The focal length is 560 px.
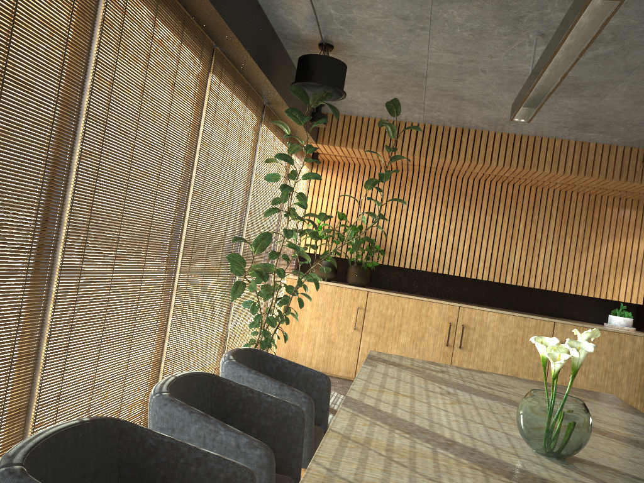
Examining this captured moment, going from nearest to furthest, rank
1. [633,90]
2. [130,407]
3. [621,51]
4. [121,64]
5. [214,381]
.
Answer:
[214,381]
[121,64]
[130,407]
[621,51]
[633,90]

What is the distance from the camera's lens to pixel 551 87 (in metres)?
3.53

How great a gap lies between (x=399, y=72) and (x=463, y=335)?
3693 mm

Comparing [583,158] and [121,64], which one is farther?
[583,158]

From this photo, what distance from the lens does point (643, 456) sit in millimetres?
2517

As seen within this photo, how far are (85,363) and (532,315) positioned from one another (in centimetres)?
599

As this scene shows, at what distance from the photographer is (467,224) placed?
8281mm

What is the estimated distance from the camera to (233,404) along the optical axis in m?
2.82

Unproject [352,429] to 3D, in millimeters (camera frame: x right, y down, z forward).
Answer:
(123, 755, 2242)

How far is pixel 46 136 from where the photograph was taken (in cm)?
256

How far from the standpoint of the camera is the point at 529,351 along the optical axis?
23.9ft

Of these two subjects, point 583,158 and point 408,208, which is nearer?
point 583,158

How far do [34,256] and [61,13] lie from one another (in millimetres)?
1122

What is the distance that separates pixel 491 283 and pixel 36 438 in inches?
289

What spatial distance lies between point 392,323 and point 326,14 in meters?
4.41

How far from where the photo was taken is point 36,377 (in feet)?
9.15

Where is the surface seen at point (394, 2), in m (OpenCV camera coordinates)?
(0.52, -1.73, 4.04)

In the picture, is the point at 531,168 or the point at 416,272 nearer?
the point at 531,168

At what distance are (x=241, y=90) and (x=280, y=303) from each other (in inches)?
101

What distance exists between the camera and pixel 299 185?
786cm

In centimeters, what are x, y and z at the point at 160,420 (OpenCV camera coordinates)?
(-66, 74, 229)

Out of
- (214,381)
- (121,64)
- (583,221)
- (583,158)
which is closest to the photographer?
(214,381)

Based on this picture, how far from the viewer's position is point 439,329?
7.48 m
